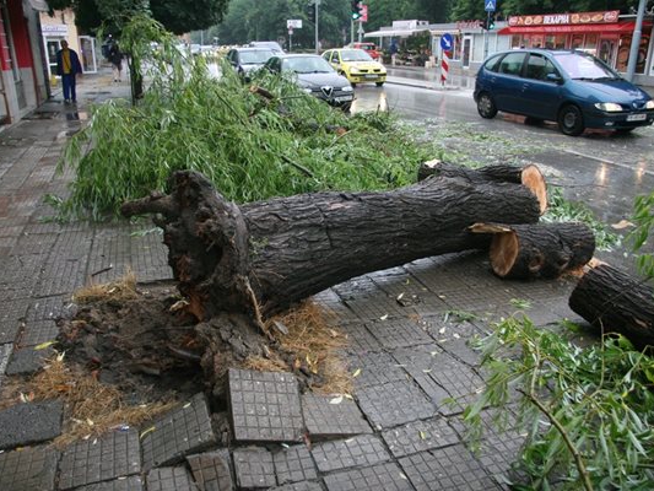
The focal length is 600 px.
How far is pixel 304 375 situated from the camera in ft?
11.7

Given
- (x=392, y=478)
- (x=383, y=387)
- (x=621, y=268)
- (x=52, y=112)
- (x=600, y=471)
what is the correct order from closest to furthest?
(x=600, y=471) → (x=392, y=478) → (x=383, y=387) → (x=621, y=268) → (x=52, y=112)

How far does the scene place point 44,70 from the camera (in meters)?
20.7

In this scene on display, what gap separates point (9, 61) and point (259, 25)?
221 ft

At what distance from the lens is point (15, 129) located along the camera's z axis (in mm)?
13287

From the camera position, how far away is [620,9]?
2868 centimetres

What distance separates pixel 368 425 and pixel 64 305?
8.58ft

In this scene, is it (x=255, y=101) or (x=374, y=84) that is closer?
(x=255, y=101)

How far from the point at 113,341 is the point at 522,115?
13327mm

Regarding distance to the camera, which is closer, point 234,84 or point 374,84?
point 234,84

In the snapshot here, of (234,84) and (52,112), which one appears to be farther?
(52,112)

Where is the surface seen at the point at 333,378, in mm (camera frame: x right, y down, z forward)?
(37, 801, 3616)

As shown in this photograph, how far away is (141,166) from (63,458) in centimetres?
411

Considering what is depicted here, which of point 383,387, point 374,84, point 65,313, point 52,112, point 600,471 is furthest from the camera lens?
point 374,84

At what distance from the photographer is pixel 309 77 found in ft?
52.6

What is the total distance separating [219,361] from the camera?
3338 mm

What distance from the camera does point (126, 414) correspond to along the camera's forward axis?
10.6ft

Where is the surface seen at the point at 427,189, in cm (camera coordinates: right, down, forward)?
(88, -49, 526)

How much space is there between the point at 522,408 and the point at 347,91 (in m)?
14.3

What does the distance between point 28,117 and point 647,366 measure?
16018 mm

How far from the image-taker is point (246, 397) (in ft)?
10.3

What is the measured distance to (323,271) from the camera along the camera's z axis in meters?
4.24

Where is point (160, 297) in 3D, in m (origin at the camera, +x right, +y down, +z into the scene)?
(-1.22, 0.38, 4.39)
